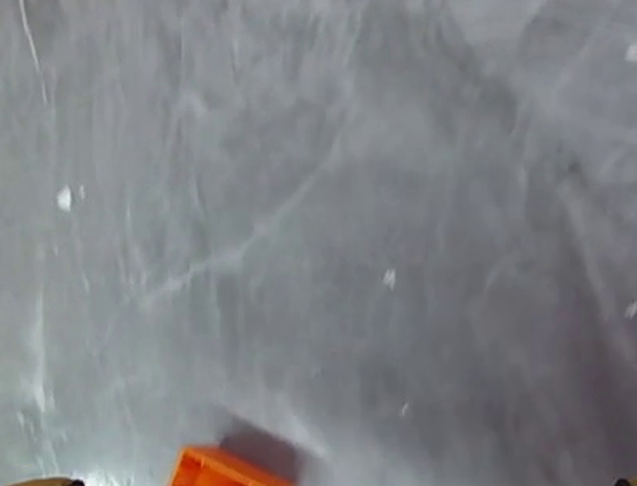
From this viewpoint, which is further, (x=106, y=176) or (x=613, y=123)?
(x=106, y=176)

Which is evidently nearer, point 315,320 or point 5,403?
point 315,320

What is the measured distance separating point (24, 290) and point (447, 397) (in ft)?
0.54

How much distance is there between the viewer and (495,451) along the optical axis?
19.1cm

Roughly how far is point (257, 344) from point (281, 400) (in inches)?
0.79

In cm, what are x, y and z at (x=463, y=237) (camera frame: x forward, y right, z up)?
(20.9, 4.6, 0.2)

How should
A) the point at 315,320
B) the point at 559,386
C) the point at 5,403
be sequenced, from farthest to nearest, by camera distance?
the point at 5,403
the point at 315,320
the point at 559,386

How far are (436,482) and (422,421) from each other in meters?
0.02

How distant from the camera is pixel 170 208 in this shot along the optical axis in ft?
0.78

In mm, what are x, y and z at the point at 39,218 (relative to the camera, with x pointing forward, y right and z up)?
(251, -112, 8)

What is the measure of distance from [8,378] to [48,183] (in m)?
0.08

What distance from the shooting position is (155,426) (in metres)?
0.22

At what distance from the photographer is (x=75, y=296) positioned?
0.24m

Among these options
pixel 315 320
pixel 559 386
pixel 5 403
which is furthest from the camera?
pixel 5 403

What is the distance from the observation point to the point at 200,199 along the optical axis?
235 millimetres

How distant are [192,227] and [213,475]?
3.42 inches

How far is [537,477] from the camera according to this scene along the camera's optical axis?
0.611ft

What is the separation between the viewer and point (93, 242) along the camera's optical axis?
0.794 feet

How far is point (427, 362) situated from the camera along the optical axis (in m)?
0.20

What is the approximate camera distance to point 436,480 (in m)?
0.19

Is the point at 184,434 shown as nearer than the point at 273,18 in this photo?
Yes

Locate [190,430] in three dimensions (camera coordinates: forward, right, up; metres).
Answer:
(0.216, -0.043, -0.063)

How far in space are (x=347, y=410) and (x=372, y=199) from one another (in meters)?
0.07
